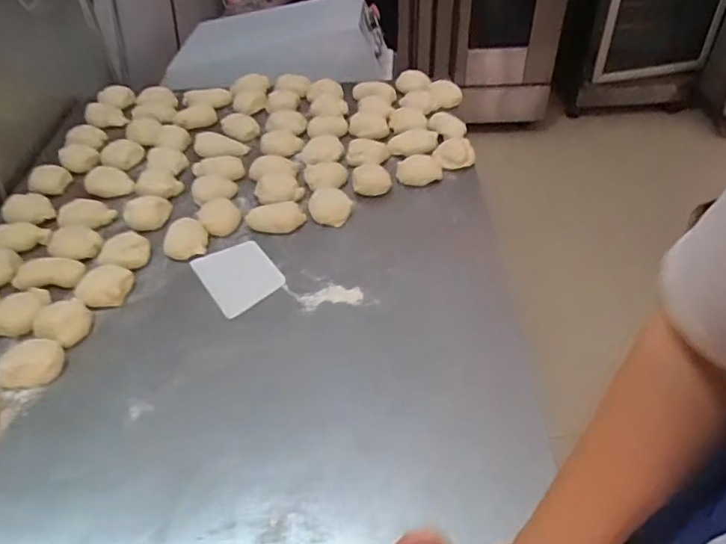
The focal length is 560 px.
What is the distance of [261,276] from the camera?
2.570ft

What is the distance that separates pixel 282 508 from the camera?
1.822ft

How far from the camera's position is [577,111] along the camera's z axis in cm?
239.4

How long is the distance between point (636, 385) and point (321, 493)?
1.050 feet

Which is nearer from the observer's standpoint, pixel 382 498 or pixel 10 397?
pixel 382 498

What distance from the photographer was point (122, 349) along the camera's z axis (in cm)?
71.1

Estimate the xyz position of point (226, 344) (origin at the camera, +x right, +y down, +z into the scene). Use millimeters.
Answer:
(-173, 91, 714)

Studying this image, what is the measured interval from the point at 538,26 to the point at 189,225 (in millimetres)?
1810

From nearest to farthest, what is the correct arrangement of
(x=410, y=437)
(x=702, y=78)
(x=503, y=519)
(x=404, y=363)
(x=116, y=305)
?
(x=503, y=519)
(x=410, y=437)
(x=404, y=363)
(x=116, y=305)
(x=702, y=78)

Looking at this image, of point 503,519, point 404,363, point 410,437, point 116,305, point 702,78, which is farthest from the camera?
point 702,78

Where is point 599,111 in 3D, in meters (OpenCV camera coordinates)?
(1.043, -0.708, 2.489)

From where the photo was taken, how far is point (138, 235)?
827 mm

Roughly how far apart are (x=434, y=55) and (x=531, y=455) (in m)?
1.83

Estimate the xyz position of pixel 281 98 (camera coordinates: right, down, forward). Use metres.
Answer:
(-0.159, -0.340, 1.102)

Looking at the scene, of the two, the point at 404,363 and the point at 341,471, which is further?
the point at 404,363

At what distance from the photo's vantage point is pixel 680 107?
2430 mm

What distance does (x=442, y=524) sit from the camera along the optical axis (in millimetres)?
543

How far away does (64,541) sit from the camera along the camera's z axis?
549mm

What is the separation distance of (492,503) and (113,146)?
2.836 ft

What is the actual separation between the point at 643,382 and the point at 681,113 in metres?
2.39

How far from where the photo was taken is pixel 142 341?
71.9 centimetres

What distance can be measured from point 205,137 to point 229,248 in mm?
283

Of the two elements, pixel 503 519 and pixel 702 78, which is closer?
pixel 503 519
